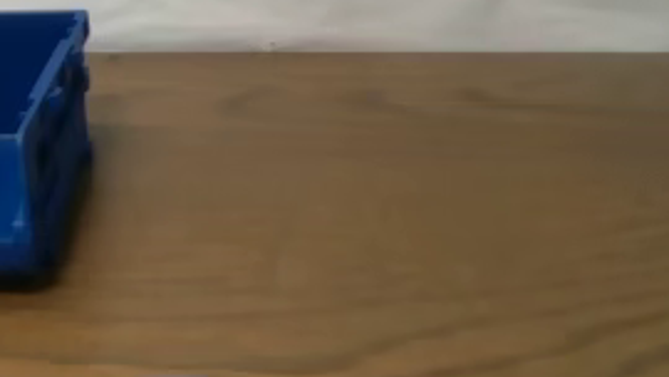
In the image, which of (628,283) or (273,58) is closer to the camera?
(628,283)

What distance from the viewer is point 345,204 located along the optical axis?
1.471 ft

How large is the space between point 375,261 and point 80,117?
175 millimetres

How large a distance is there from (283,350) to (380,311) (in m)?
0.051

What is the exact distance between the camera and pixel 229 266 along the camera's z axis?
395 millimetres

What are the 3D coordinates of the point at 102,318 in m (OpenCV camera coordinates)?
(-0.104, 0.059, 0.358)

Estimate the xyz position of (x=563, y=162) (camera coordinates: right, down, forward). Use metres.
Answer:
(0.134, -0.016, 0.498)

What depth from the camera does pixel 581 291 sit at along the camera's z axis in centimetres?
39.7

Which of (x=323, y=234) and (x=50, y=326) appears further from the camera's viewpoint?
(x=323, y=234)

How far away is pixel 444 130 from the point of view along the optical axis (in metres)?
0.527

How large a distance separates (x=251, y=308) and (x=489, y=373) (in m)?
0.106

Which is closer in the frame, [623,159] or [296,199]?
[296,199]

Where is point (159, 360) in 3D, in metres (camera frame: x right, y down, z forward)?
(-0.074, 0.073, 0.339)

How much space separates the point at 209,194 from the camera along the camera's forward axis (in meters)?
0.447

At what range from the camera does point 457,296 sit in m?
0.389

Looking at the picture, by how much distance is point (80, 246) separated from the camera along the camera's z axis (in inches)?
15.78

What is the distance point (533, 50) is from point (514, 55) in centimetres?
1.7

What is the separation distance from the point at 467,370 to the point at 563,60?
348mm

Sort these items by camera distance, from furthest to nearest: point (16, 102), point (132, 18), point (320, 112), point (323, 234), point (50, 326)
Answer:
point (132, 18) > point (320, 112) > point (16, 102) > point (323, 234) > point (50, 326)

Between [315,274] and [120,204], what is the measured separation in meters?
0.120

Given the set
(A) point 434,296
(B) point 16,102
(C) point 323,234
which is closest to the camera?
(A) point 434,296

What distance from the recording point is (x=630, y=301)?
39.4 cm

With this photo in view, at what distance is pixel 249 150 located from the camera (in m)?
0.492
